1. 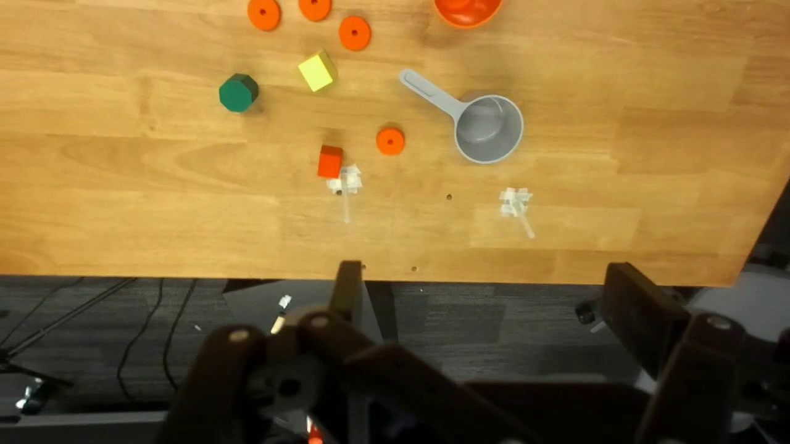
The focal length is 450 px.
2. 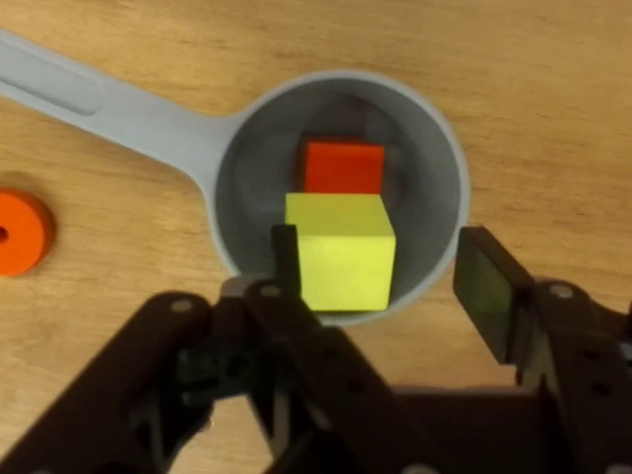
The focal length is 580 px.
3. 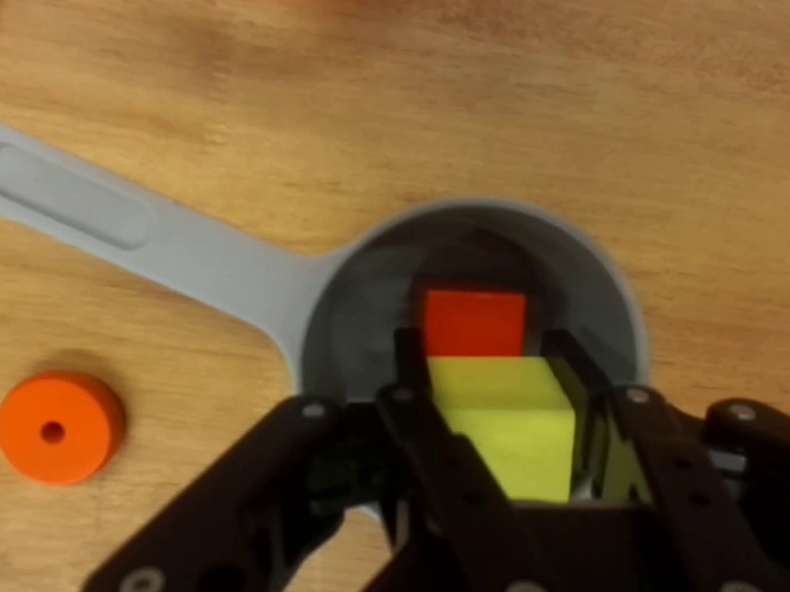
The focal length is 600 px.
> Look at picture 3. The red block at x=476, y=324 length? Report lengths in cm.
Estimated 2.9cm.
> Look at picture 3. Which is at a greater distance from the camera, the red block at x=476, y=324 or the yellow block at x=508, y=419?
Farther: the red block
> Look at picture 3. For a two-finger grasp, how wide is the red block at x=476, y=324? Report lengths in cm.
My estimate is 1.9cm.
